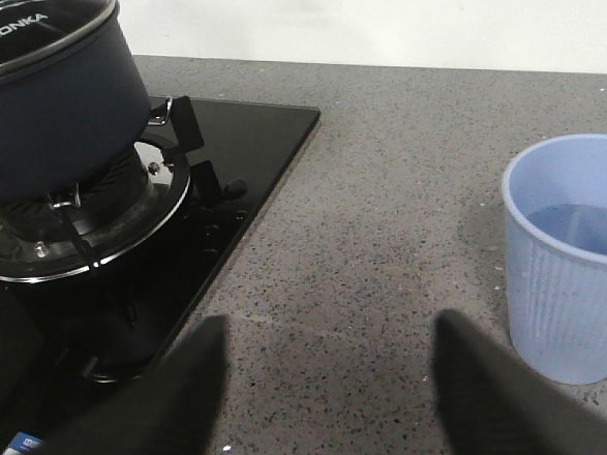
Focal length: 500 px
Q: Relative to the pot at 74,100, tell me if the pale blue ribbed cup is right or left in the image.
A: Right.
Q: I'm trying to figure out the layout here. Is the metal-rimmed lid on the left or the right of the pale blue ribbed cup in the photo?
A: Left.
